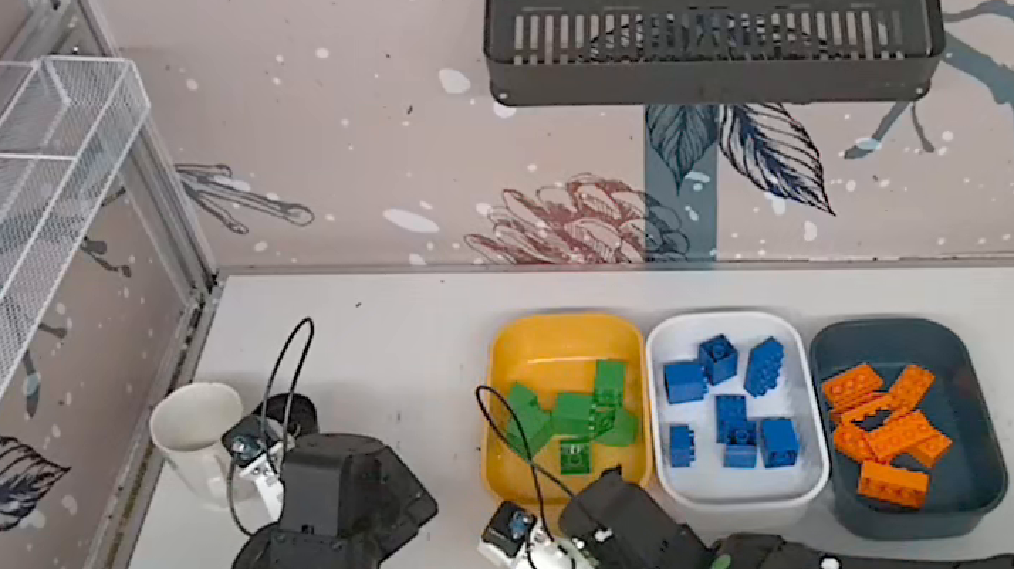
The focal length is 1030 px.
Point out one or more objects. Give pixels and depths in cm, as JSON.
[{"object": "blue lego", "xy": [780, 440], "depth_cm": 105.2}, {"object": "blue lego", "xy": [685, 380], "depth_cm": 112.8}, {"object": "white wire mesh tray", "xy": [36, 158], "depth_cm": 89.4}]
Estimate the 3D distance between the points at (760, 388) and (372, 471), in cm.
52.5
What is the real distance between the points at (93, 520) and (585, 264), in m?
0.61
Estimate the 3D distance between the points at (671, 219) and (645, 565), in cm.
61.7
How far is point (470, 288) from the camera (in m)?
1.24
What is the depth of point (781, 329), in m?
1.09
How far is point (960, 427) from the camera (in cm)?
107.5
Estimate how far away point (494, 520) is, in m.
0.78
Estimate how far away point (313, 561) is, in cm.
65.1
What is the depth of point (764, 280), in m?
1.27
